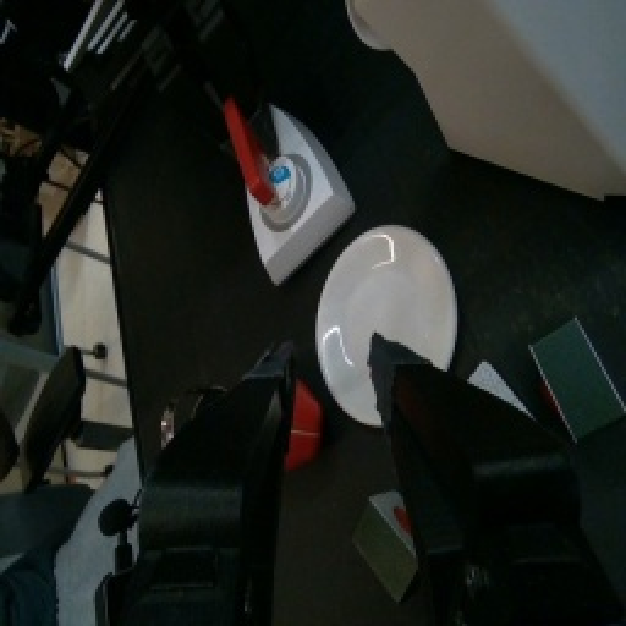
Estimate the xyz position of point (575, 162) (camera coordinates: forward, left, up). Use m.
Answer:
(0.202, -0.140, 0.060)

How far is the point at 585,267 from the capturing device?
220 millimetres

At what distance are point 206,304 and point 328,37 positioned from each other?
0.818 feet

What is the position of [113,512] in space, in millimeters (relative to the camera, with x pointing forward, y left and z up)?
(403, 210, -157)

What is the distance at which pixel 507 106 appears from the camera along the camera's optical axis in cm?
19.4

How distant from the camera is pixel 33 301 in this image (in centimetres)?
74.6

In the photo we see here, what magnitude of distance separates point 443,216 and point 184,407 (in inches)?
9.18

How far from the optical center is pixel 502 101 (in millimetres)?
193

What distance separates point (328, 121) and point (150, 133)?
1.257 ft

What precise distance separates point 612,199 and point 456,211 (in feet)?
0.29

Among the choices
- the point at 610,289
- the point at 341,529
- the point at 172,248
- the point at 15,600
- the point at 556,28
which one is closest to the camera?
the point at 556,28

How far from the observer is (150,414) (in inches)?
18.54

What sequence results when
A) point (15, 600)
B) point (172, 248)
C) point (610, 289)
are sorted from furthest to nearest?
point (15, 600), point (172, 248), point (610, 289)

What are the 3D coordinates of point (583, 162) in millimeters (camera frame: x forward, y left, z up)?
(199, -142, 59)

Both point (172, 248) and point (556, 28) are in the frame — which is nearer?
point (556, 28)

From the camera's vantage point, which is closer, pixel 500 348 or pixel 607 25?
pixel 607 25

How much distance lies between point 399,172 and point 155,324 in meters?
0.35

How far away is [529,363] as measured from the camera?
0.23 meters

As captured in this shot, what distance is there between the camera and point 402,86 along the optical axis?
1.053 ft

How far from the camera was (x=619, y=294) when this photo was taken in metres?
0.21

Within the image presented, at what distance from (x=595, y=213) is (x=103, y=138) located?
0.73m

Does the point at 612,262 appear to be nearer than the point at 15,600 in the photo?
Yes

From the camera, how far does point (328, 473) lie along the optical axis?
11.85 inches
